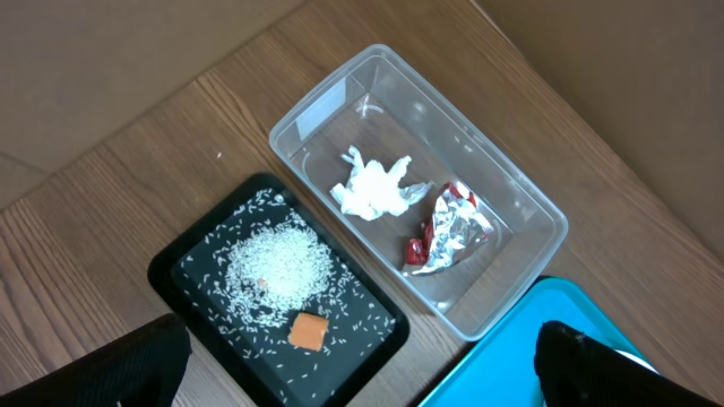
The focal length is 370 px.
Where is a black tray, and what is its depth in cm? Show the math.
Position in the image: (341, 367)
Edges: (218, 360), (341, 247)
Span in pixels = √((341 − 218)² + (360 − 247)²) = 167 px
True span ≈ 19.8 cm
Depth = focal length × true span / span in pixels = 370 × 19.8 / 167 = 43.9 cm
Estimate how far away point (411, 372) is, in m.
0.459
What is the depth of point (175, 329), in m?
0.090
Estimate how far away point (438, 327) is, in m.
0.474
